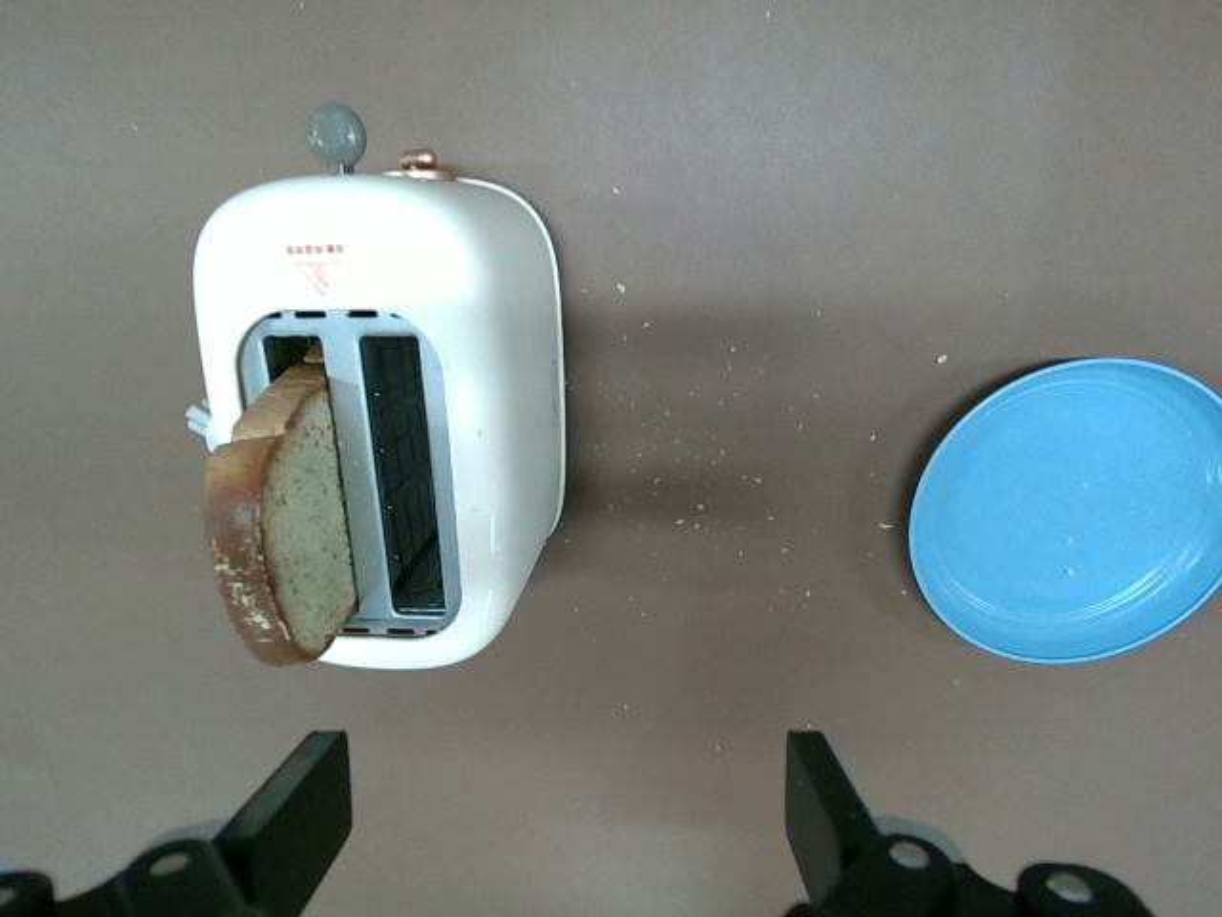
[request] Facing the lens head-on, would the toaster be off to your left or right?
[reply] Right
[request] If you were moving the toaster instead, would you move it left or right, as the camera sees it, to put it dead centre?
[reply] Right
